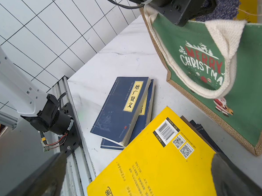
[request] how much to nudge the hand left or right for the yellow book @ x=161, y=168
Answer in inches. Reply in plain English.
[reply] The left-right offset of the yellow book @ x=161, y=168 with respect to the end effector is 1.4 inches to the right.
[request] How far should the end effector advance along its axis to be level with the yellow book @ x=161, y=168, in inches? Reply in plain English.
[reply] The fingertips would draw level with the yellow book @ x=161, y=168 after a forward move of 3.3 inches.
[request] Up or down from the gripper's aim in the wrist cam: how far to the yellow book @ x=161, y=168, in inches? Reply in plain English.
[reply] The up/down offset of the yellow book @ x=161, y=168 from the tool axis, in the gripper's own frame, is 5.3 inches down.
